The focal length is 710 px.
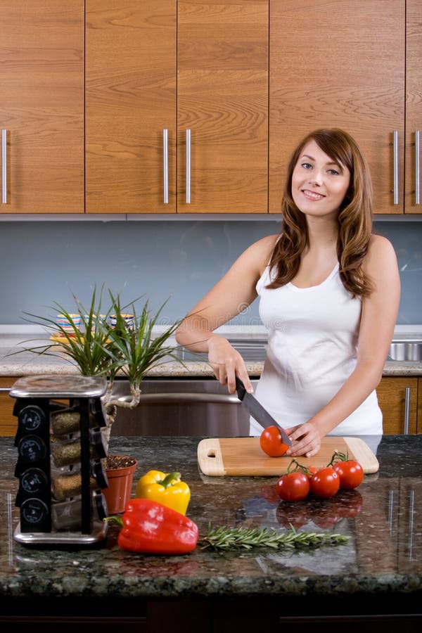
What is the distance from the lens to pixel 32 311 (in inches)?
136

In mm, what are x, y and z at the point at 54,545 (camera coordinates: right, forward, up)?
(-232, 1058, -339)

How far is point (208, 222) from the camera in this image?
3.42 meters

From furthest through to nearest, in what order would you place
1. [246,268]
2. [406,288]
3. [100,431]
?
[406,288] > [246,268] > [100,431]

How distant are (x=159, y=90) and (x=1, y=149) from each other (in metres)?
0.71

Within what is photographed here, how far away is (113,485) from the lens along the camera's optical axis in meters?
1.17

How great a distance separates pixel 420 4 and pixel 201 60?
3.13ft

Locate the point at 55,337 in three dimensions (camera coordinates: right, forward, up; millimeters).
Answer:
(-638, 2922, -88)

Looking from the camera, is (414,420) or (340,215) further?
(414,420)

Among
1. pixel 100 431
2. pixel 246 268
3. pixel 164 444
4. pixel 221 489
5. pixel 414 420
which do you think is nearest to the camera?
pixel 100 431

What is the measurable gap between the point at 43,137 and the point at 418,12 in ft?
5.47

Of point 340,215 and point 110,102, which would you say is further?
point 110,102

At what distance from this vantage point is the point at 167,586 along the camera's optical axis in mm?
957

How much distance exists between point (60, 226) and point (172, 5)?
112 centimetres

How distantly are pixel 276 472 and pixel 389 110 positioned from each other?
2090 millimetres

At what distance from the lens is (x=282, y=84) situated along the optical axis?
300 centimetres

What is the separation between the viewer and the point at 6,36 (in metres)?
2.99

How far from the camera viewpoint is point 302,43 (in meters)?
3.00

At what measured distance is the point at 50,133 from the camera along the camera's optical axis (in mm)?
3004

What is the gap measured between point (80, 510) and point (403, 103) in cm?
250

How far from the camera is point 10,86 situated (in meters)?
2.99

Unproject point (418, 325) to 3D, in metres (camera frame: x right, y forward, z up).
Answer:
(1.01, 3.48, -0.05)

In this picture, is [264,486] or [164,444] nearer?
[264,486]
